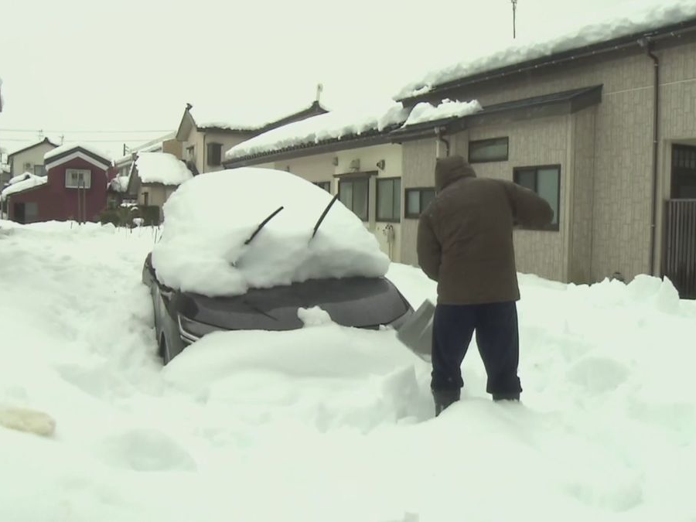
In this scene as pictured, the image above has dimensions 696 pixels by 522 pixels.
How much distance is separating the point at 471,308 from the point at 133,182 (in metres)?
32.6

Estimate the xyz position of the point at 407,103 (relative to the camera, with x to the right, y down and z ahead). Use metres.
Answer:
(1.20, -3.19, 13.76)

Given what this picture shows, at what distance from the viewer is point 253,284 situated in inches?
180

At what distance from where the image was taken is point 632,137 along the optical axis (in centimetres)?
921

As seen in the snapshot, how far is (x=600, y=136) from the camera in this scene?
9.73m

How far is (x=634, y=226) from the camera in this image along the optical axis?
9.19m

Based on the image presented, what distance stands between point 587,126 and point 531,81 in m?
1.60

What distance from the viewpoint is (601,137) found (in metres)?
9.72

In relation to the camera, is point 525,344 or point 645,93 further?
point 645,93

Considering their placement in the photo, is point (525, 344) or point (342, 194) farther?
point (342, 194)

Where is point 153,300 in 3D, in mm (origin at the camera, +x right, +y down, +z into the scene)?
(-1624, 331, 5819)

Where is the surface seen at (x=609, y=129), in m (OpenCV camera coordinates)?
(3.75, -1.88, 9.59)

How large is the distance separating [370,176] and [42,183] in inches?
920

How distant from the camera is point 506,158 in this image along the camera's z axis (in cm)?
1079

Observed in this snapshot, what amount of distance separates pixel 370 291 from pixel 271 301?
0.72 meters

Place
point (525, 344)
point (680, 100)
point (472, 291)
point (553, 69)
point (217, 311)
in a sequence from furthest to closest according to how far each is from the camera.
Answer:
point (553, 69)
point (680, 100)
point (525, 344)
point (217, 311)
point (472, 291)

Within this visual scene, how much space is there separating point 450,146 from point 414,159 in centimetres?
134

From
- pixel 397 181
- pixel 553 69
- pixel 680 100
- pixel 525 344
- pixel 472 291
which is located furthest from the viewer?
pixel 397 181

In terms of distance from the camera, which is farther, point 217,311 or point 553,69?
point 553,69

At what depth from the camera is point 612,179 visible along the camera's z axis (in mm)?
9532

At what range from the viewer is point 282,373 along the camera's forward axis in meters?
3.94

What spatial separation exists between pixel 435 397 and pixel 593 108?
24.0ft

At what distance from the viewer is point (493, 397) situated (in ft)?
12.8
